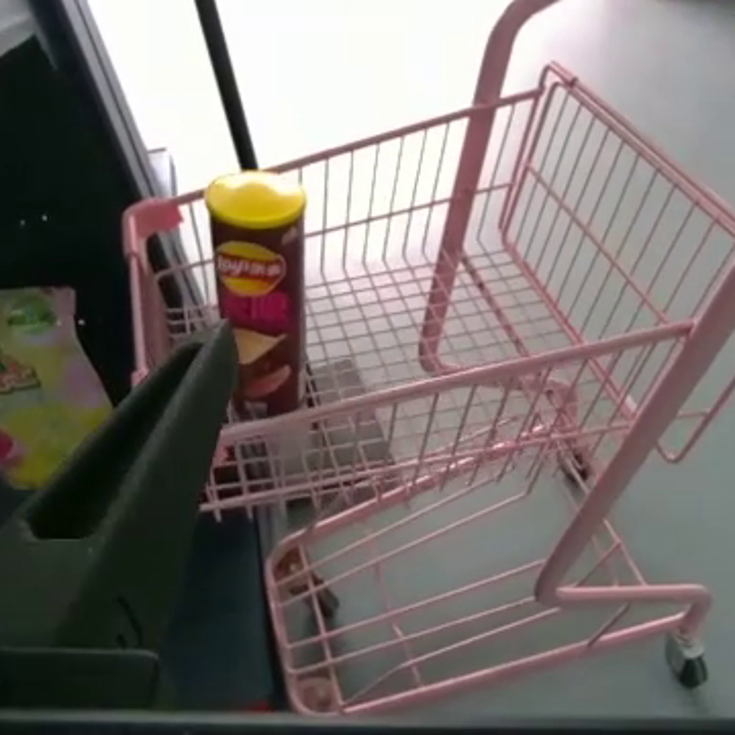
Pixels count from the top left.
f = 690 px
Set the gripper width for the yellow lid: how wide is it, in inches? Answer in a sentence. It's about 2.6 inches across.
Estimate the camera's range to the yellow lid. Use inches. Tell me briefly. About 18.7 inches.
